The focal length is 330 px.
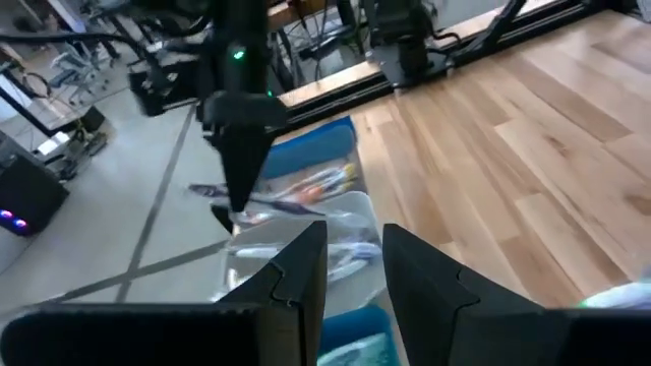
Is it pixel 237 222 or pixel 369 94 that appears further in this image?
pixel 369 94

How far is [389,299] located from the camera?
13.15 inches

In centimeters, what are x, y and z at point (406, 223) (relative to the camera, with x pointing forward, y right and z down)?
(45.1, 10.7, 5.1)

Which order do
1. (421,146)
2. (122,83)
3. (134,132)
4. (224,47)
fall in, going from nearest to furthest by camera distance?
(224,47)
(421,146)
(134,132)
(122,83)

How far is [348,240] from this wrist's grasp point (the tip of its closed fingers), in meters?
0.34

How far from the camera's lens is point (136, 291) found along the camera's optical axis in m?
1.83

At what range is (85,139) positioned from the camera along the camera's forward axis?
3.66m

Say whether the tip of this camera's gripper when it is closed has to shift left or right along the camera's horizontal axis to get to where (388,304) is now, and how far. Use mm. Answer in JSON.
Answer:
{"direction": "right", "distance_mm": 52}

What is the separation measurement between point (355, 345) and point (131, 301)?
189.0cm

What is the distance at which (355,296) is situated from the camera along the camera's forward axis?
401 millimetres

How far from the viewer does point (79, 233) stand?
2.52 m

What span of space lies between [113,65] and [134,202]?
4.50 meters

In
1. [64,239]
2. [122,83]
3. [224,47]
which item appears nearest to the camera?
[224,47]

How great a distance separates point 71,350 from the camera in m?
0.04

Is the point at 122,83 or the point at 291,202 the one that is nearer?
the point at 291,202

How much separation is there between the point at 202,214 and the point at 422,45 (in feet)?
6.02

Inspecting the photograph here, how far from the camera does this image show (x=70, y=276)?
216.5 cm

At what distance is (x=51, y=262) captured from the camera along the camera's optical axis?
7.791 feet

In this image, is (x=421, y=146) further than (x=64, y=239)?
No

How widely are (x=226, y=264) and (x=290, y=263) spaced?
36.3cm

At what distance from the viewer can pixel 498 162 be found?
465mm

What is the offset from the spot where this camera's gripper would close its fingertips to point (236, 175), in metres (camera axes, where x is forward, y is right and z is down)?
(0.187, -0.092, -0.029)

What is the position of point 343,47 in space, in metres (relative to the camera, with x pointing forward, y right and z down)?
(2.739, 0.129, -1.158)

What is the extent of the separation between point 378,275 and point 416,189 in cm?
14.6

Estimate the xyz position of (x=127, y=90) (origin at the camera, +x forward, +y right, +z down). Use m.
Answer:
(4.744, -2.907, -1.382)

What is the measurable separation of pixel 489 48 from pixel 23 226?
351.1 centimetres

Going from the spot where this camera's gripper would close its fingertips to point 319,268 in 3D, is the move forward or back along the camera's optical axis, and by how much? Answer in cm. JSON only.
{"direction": "back", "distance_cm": 3.0}
